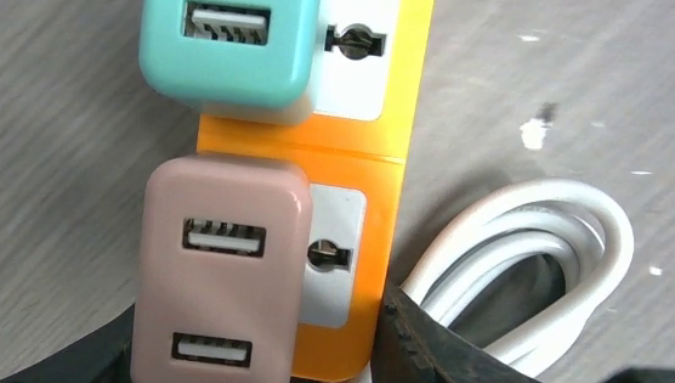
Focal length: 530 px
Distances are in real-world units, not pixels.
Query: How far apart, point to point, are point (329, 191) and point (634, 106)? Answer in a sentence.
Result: Measured in 3D, the distance from point (329, 191) to point (634, 106) is 11.1cm.
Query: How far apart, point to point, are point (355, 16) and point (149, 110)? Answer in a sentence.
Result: Measured in 3D, the distance from point (355, 16) to point (149, 110) is 6.8cm.
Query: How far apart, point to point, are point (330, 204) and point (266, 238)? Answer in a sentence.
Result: Measured in 3D, the distance from point (330, 204) to point (266, 238) is 3.9cm.
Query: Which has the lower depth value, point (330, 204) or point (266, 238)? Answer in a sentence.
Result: Of point (330, 204) and point (266, 238), the one in front from the camera's view is point (266, 238).
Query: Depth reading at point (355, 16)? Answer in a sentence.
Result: The camera sees point (355, 16) at a depth of 11.2cm.
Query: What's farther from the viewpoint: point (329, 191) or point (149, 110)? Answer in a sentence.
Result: Seen from the camera, of point (329, 191) and point (149, 110) the further one is point (149, 110).
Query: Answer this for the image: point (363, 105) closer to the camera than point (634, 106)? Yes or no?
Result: Yes.
